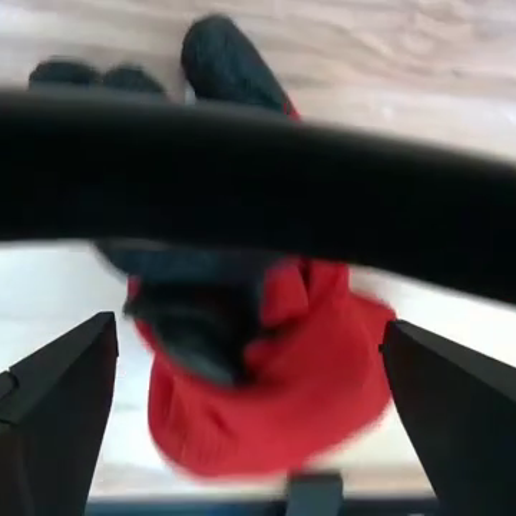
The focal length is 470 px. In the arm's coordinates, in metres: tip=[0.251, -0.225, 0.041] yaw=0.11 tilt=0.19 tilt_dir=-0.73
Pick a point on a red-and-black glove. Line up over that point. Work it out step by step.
Red-and-black glove: at (252, 351)
Where the gripper would land: (261, 335)
Gap right in the image ≈ -0.002 m
Gap up in the image ≈ -0.005 m
Image right, in the arm's axes = (cos(yaw), sin(yaw)) = (cos(0.11), sin(0.11)) = (0.994, 0.110)
Image up, in the arm's axes = (-sin(yaw), cos(yaw)) = (-0.110, 0.994)
Move = gap right × image right + gap up × image up = -0.002 × (0.994, 0.110) + (-0.005) × (-0.110, 0.994) = (-0.001, -0.005) m
Target = tip + move = (0.251, -0.225) + (-0.001, -0.005) = (0.250, -0.230) m
Distance to move = √((-0.001)² + (-0.005)²) = 0.005 m
Already lined up (within 0.02 m)? 0.005 < 0.02, so yes
